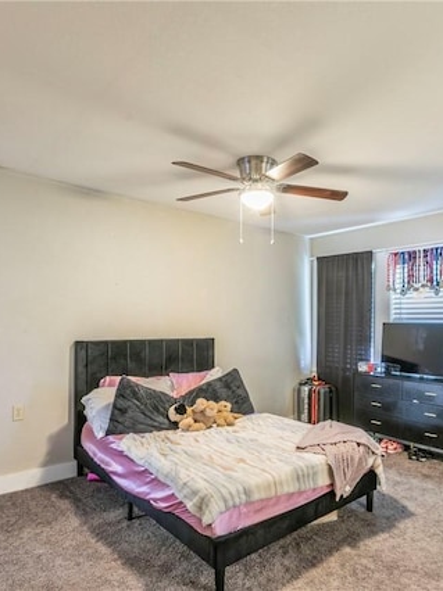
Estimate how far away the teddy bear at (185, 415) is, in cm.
327.1
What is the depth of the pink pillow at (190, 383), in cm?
372.7
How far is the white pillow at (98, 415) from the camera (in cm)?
323.7
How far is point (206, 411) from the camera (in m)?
3.306
